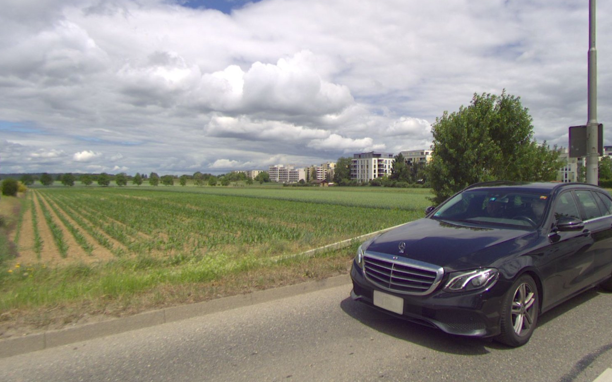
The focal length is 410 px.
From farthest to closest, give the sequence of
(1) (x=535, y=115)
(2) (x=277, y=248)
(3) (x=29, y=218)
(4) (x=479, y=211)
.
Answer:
1. (3) (x=29, y=218)
2. (2) (x=277, y=248)
3. (1) (x=535, y=115)
4. (4) (x=479, y=211)

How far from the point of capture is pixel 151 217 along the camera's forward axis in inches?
1061

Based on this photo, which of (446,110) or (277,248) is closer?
(446,110)

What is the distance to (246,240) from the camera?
54.7 feet

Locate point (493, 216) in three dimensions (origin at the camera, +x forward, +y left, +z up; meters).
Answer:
(5.62, -2.63, -0.34)

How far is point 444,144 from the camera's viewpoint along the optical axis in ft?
34.7

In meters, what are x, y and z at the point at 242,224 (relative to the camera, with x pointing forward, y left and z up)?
(24.16, 3.63, -1.87)

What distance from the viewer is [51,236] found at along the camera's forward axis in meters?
21.1

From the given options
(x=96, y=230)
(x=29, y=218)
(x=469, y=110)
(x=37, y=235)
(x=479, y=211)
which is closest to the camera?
(x=479, y=211)

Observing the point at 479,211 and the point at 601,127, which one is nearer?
the point at 479,211

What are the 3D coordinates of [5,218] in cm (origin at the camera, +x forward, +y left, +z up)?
(2383, 1658, -145)

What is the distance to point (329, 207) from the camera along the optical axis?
1440 inches

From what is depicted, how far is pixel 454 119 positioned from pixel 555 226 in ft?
20.8

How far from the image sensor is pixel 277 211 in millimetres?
33252

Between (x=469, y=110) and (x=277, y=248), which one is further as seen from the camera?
(x=277, y=248)

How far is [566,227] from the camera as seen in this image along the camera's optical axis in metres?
4.28

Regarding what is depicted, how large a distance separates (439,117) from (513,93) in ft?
6.77

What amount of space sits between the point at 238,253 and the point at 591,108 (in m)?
14.3

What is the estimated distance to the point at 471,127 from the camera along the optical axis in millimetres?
9820

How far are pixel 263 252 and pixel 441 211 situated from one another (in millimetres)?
9388

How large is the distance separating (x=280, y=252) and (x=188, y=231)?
797cm

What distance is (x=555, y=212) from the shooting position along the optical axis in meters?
4.55

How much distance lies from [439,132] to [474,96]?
1.60 meters
